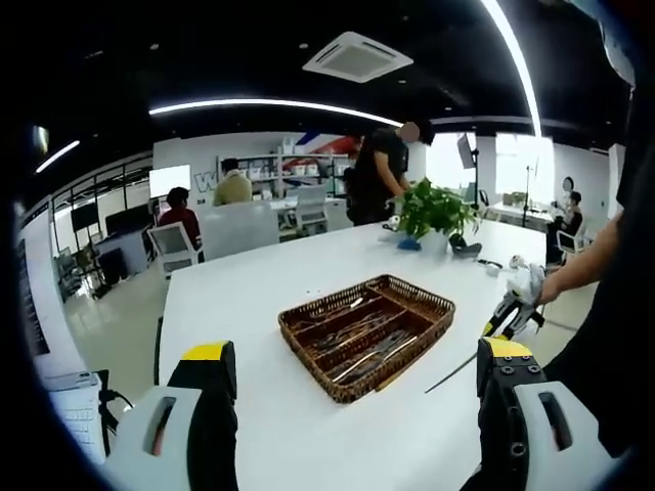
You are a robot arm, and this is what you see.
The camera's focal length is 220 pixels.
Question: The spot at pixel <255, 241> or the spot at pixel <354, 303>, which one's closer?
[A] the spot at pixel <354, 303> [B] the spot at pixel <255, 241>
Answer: A

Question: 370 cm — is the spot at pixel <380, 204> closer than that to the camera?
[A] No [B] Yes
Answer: B

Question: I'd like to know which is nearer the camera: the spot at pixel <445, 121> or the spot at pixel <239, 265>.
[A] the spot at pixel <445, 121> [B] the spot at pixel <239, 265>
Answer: B

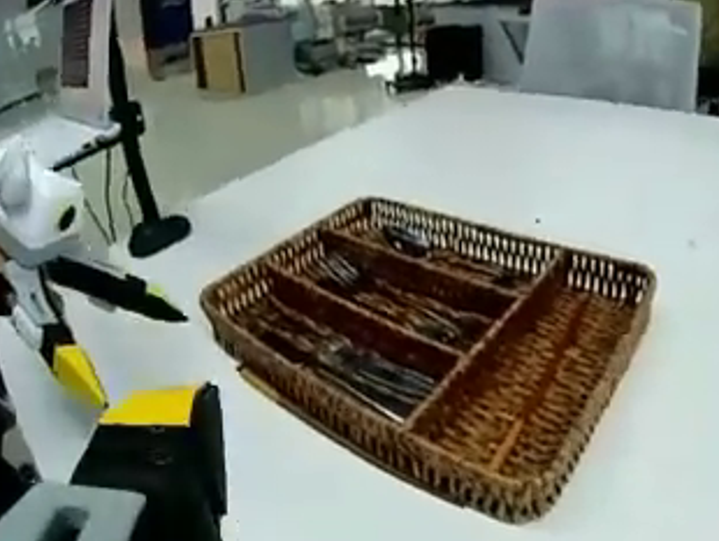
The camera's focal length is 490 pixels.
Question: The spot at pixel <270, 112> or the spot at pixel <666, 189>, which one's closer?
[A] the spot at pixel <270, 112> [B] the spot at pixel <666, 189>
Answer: B

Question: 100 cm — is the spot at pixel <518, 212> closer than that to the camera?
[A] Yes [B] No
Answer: A

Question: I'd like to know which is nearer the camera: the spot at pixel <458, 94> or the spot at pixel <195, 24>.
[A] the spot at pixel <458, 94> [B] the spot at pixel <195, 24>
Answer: A

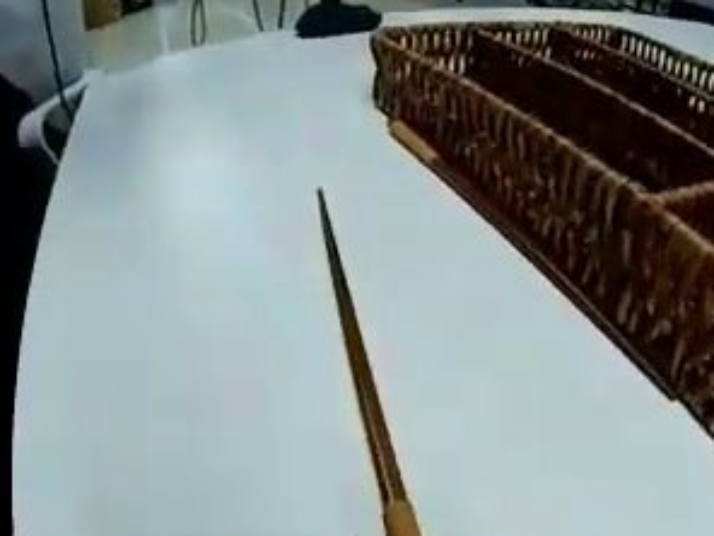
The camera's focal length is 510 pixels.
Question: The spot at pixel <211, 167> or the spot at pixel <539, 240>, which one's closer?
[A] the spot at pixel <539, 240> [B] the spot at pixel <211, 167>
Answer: A

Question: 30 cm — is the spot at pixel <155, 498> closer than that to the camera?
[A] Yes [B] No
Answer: A

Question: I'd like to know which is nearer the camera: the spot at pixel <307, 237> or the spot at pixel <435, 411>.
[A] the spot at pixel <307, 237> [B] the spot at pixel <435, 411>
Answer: B

